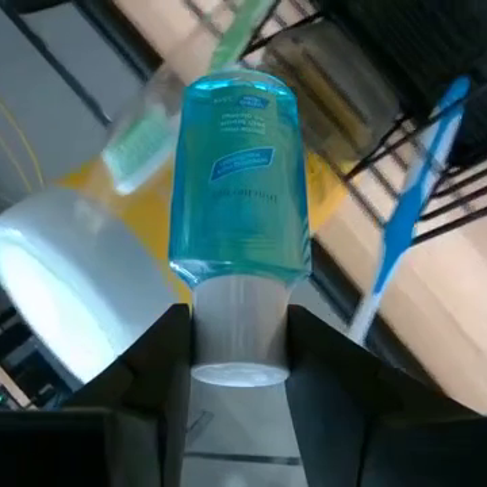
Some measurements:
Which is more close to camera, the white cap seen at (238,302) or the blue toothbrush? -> the white cap
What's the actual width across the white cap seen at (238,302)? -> 1.9 cm
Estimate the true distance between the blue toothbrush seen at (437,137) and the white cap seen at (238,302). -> 16.3 cm
